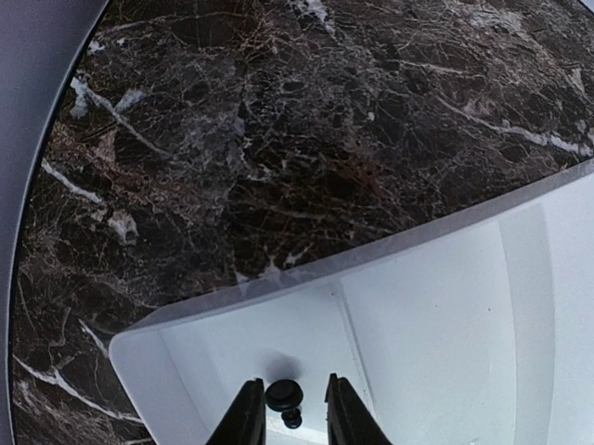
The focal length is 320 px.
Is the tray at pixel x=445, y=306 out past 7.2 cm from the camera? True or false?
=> true
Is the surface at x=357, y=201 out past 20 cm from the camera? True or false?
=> false
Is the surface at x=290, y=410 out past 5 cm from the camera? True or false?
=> true
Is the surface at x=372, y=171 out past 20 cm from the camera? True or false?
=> false
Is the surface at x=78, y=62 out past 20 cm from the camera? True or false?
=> false
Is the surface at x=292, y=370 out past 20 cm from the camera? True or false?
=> false
